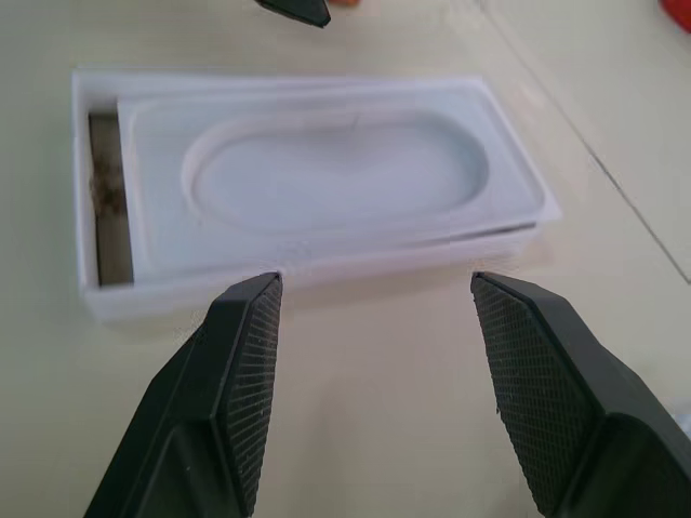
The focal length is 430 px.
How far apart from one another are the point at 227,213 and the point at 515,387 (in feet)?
0.410

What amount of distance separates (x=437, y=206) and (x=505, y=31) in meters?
0.202

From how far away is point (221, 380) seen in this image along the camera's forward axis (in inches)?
2.44

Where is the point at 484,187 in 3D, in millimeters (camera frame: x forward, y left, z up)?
(203, -66, 34)

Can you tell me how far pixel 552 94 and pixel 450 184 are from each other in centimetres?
14.1

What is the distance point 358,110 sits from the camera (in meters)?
0.216

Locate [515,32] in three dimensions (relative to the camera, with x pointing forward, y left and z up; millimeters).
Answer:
(318, -127, 170)

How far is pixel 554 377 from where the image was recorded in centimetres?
6.5

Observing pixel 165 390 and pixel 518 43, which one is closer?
pixel 165 390

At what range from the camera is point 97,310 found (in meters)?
0.133

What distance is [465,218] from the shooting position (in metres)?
0.188

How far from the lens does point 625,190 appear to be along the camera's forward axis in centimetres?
25.3

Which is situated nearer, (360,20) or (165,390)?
(165,390)

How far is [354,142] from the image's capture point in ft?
0.674

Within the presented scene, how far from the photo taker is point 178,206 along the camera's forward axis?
0.162 m

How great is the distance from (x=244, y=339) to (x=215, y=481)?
2.1 cm

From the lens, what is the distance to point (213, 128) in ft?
0.605

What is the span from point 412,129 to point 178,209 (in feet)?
0.412

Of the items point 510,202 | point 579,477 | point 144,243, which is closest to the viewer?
point 579,477

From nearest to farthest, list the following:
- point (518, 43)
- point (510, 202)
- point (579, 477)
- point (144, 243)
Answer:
point (579, 477)
point (144, 243)
point (510, 202)
point (518, 43)

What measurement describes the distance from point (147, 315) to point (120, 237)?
0.103 feet

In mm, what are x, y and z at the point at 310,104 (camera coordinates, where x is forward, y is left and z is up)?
(207, 17, 76)

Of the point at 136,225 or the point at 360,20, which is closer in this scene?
the point at 136,225
